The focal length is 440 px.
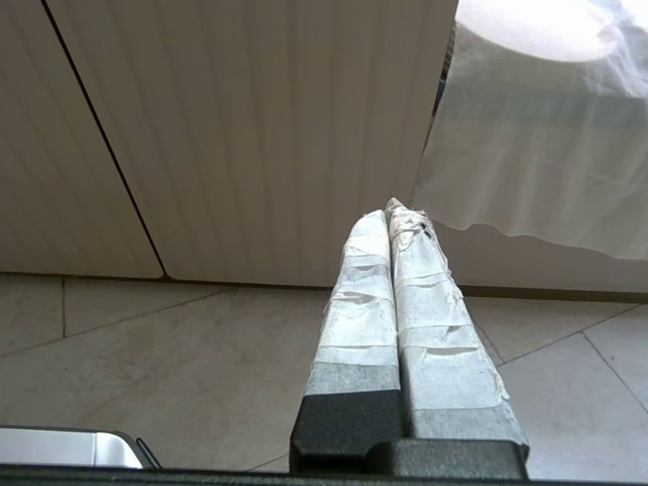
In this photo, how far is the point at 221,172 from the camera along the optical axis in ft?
2.059

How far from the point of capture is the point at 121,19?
46.8 cm

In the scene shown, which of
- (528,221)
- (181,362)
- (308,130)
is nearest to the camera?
(308,130)

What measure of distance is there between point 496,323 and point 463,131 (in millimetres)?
441

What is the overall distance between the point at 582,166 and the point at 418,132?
0.246m

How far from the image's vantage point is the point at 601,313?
84.8cm

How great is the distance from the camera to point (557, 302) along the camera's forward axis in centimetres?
86.3

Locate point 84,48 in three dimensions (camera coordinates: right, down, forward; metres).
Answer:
(-0.263, -0.215, 0.495)

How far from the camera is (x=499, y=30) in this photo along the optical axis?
52.2 centimetres

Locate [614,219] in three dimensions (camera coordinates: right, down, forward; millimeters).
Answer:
(460, -38, 651)

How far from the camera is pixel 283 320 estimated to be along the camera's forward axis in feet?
2.754

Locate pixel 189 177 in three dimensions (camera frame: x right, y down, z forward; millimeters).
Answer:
(-192, -93, 638)

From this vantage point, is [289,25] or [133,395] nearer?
[289,25]

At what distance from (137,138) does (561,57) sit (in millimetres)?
544

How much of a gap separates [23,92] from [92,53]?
0.386 feet

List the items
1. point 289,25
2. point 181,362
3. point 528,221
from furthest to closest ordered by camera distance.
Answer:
point 181,362 → point 528,221 → point 289,25

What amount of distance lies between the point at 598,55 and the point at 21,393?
1.007 metres

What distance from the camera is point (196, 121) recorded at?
0.563 metres

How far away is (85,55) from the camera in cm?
50.1

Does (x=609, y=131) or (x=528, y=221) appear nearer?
(x=609, y=131)

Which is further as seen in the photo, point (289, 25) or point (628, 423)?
point (628, 423)

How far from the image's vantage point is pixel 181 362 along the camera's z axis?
2.582 feet

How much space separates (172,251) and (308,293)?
0.269 metres
